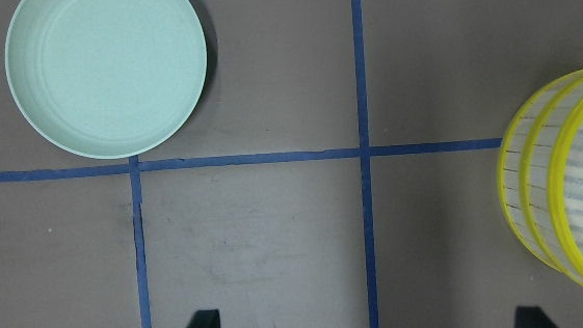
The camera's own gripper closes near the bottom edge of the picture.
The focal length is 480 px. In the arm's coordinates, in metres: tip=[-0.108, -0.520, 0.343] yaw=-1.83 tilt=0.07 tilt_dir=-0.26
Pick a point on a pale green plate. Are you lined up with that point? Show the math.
Pale green plate: at (106, 49)
Where the gripper would land: (339, 188)
Error right in the picture ≈ -0.238 m
Error up in the picture ≈ 0.149 m
Picture right, in the arm's axes = (cos(yaw), sin(yaw)) = (cos(-1.83), sin(-1.83)) = (-0.256, -0.967)
Picture up, in the arm's axes = (-sin(yaw), cos(yaw)) = (0.967, -0.256)
Move = error right * picture right + error up * picture up = -0.238 * (-0.256, -0.967) + 0.149 * (0.967, -0.256) = (0.205, 0.192) m
New position = tip + move = (-0.108, -0.520) + (0.205, 0.192) = (0.097, -0.328) m
Distance to move = sqrt(0.205^2 + 0.192^2) = 0.281 m
Lined up (within 0.02 m)? 0.281 >= 0.02, so no
